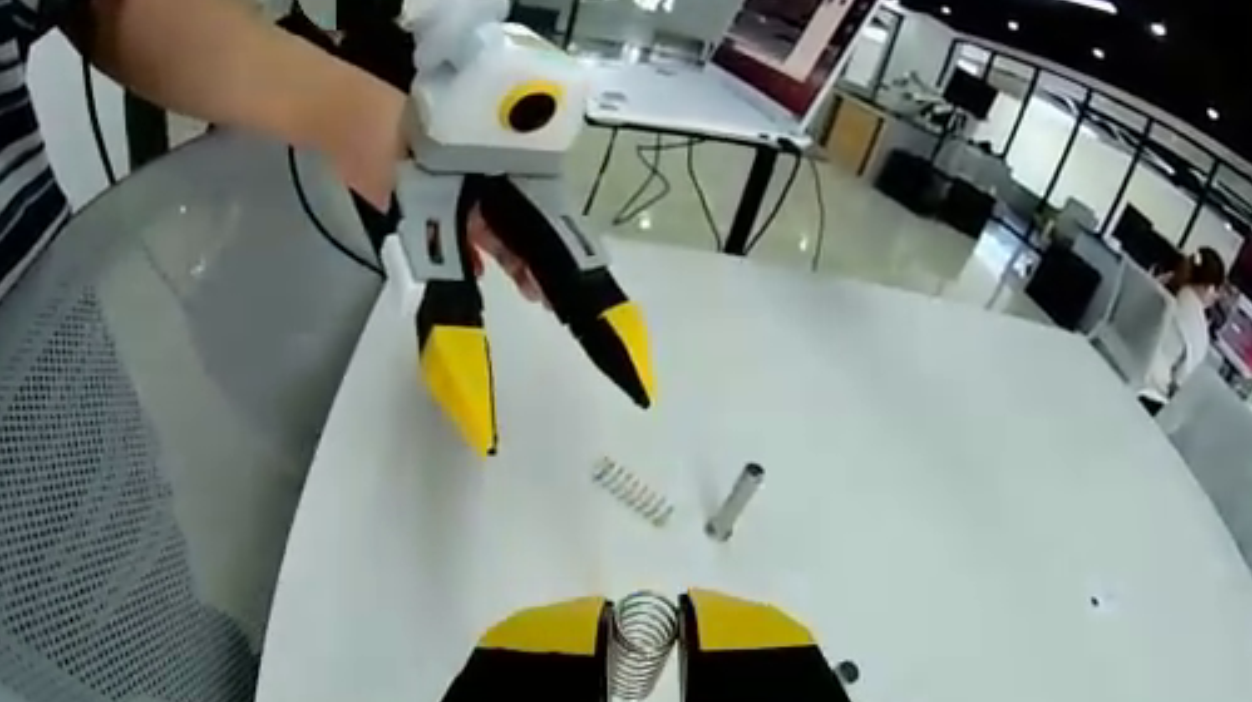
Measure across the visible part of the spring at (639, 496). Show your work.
Physical span ≈ 5.5 cm
Edges: (595, 464), (668, 517)
Apparent span = √((668 − 595)² + (517 − 464)²) = 90 px
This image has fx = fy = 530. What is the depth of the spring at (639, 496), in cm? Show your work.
Distance = focal length × physical span ÷ apparent span = 530 × 5.5 ÷ 90 = 32.4 cm
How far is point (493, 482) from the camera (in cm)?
29.4
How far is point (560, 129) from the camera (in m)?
0.222
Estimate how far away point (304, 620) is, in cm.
20.0
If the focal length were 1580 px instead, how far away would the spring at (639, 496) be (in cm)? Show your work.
Distance = focal length × physical span ÷ apparent span = 1580 × 5.5 ÷ 90 = 96.6 cm
